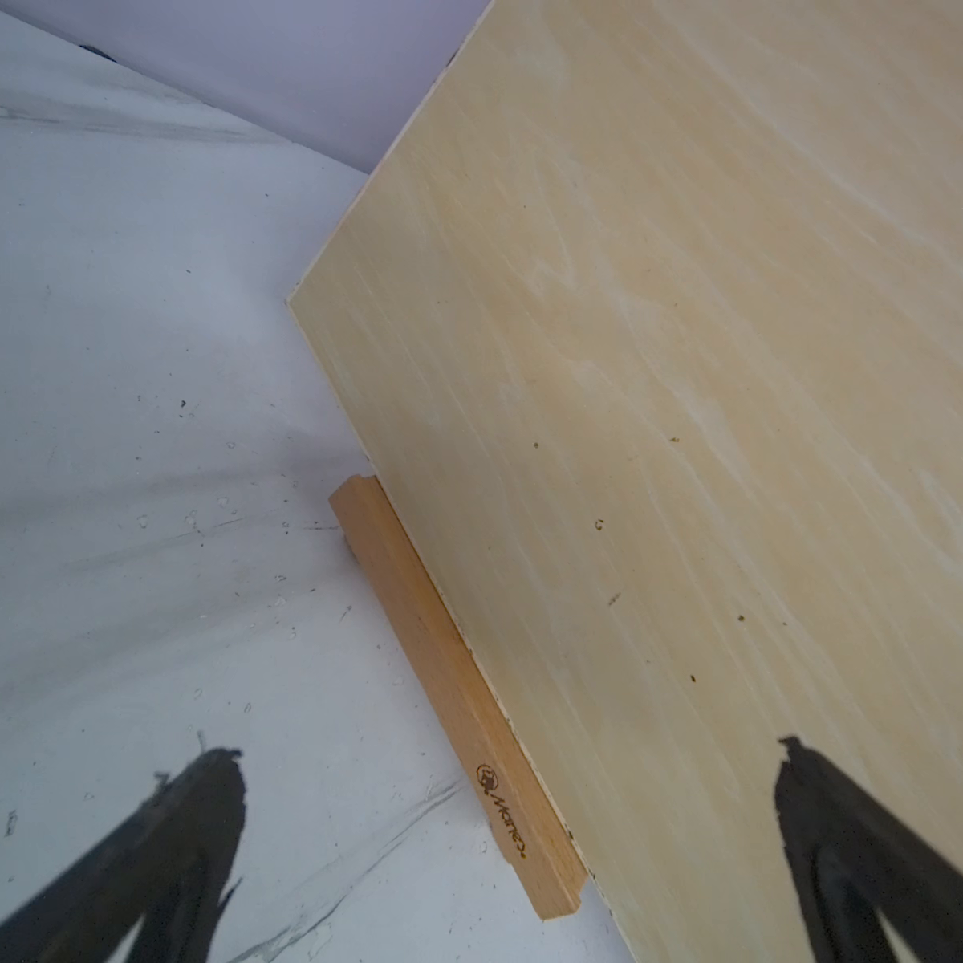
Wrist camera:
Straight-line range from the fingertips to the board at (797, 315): 6 in.
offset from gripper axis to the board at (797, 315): 3 in right / 2 in up.
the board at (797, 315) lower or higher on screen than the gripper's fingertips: Higher.
